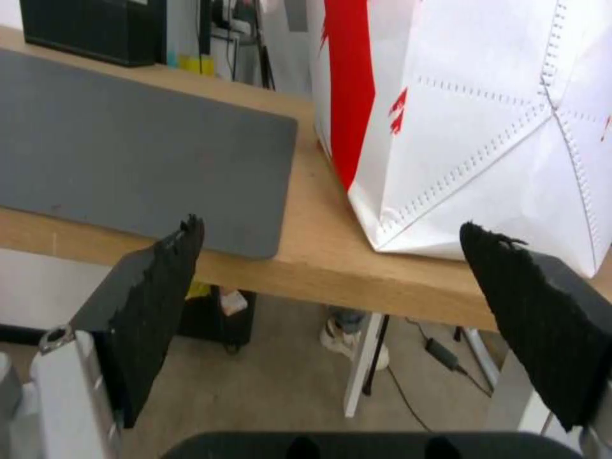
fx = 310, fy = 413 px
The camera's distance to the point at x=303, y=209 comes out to ten inches.
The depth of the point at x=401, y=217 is eight inches.
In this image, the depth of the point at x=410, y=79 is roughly eight inches.
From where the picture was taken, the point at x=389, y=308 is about eight inches away.
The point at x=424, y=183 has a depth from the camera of eight inches.
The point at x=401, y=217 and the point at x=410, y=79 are three inches apart.
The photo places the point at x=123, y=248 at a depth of seven inches.
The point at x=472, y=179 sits eight inches from the camera.
